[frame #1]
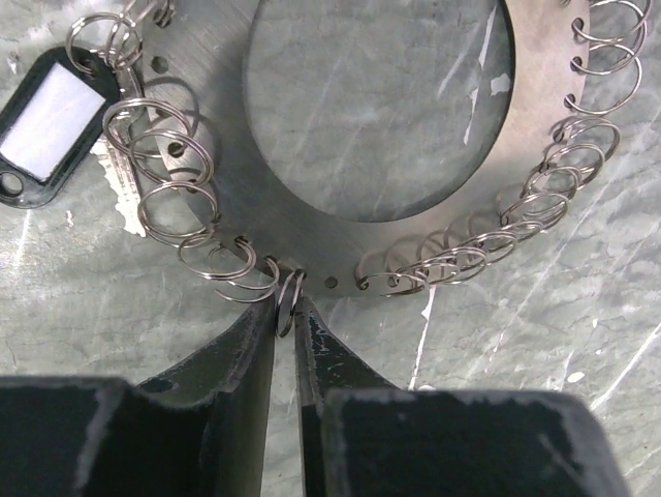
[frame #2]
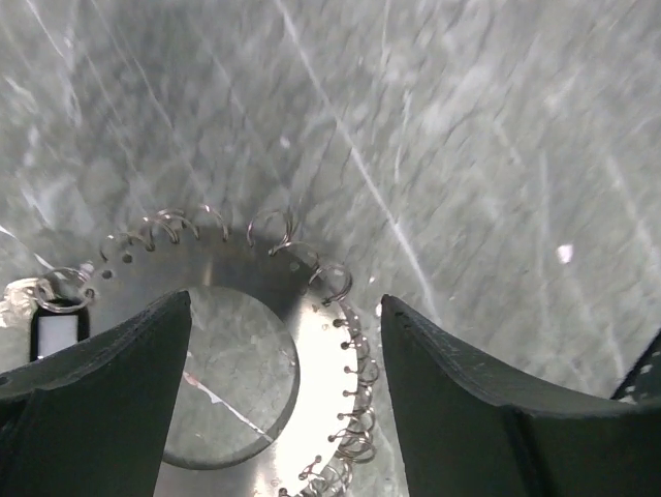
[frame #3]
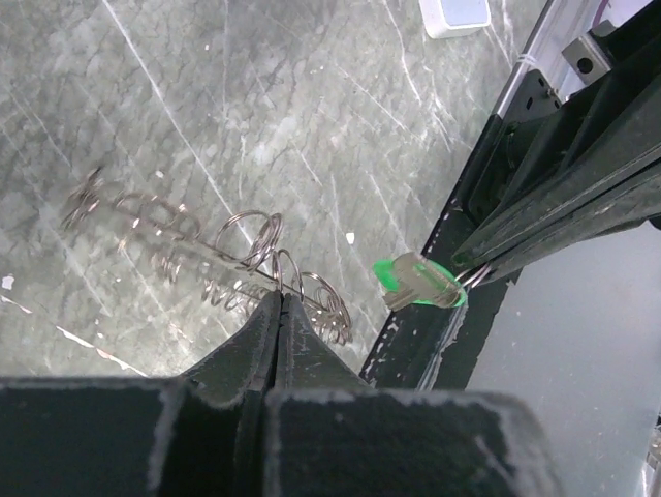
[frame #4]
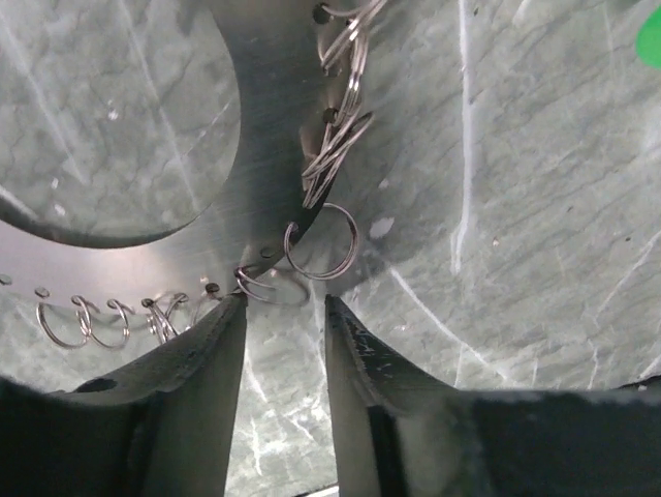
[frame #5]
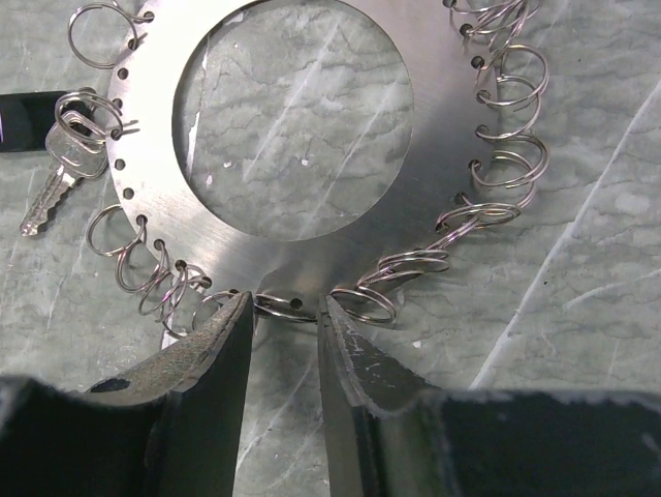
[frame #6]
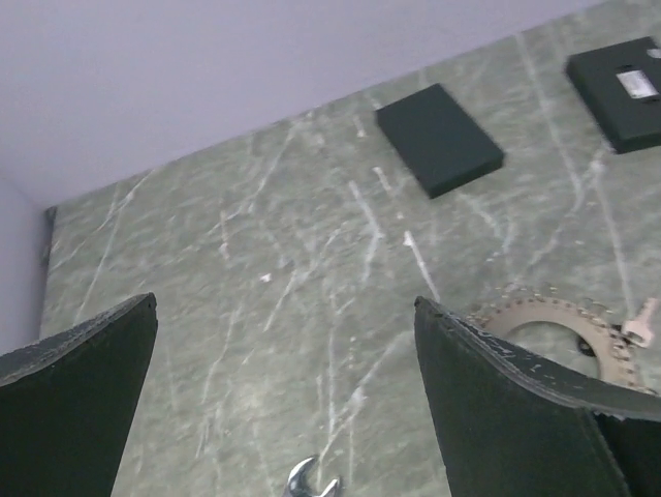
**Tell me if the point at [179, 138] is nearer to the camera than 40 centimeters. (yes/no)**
no

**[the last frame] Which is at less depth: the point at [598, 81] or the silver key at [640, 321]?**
the silver key at [640, 321]

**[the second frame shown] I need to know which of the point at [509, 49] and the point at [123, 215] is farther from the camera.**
the point at [509, 49]

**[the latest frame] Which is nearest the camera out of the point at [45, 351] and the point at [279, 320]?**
the point at [45, 351]

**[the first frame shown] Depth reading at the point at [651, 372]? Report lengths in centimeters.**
~22.7 centimeters

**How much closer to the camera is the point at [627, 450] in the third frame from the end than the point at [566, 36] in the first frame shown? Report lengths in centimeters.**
11.7 centimeters

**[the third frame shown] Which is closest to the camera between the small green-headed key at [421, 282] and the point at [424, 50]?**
the small green-headed key at [421, 282]

